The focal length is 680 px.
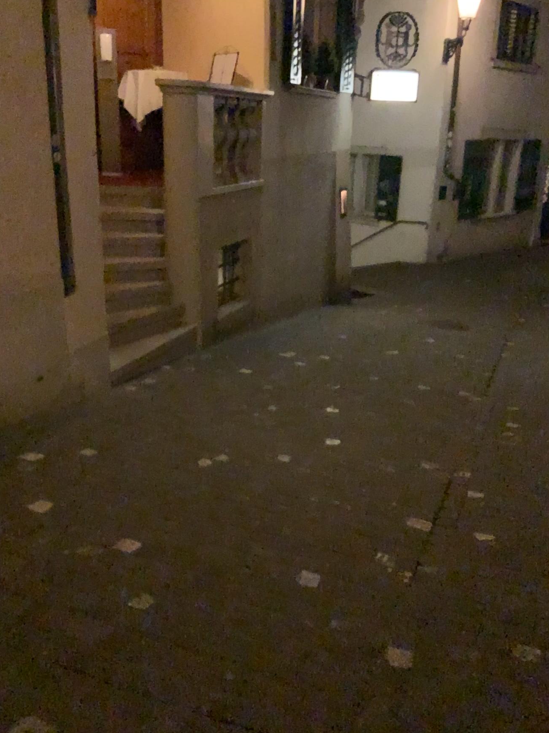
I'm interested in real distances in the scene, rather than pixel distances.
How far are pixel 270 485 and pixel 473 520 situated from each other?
102cm

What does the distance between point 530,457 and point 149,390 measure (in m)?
2.59

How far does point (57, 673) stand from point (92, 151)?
3.21 meters

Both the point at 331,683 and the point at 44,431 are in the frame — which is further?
the point at 44,431

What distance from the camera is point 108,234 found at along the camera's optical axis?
4679 mm

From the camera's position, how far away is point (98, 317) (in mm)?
4609

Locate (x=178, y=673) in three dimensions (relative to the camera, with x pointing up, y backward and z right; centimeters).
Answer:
(-93, -207, -29)

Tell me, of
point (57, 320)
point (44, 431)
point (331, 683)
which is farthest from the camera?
point (57, 320)

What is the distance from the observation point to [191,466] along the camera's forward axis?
3.63 meters

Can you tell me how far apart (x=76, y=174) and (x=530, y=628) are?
3.44m

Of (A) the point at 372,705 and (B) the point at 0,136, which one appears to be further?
(B) the point at 0,136

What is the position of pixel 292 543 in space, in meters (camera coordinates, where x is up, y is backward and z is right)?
(-0.76, -2.94, 0.08)

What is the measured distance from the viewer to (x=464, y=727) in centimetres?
196

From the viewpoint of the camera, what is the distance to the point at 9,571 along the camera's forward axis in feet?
8.14

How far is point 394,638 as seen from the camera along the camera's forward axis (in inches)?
92.6

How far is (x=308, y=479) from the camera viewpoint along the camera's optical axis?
3.64 meters

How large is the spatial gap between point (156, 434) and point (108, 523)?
1132 mm

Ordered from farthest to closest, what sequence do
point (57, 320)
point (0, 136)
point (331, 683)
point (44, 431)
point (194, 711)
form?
point (57, 320) → point (44, 431) → point (0, 136) → point (331, 683) → point (194, 711)

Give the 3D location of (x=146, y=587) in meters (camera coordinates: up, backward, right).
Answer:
(-0.80, -2.48, -0.47)

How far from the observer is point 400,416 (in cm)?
485

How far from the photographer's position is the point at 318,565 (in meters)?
2.78

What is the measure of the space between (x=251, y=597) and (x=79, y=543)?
0.74m

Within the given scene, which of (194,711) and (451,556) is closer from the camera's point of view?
(194,711)
